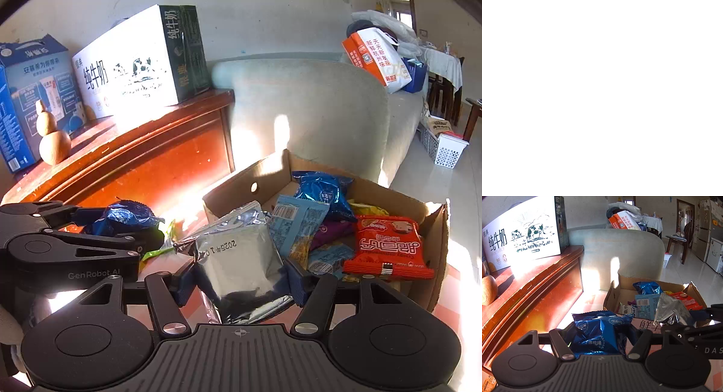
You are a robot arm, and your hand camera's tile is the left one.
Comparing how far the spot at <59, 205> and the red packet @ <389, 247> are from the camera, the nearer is the spot at <59, 205>.
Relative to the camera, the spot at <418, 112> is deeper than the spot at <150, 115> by 52.3 cm.
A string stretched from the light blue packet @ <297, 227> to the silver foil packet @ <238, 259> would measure 14.6 cm.
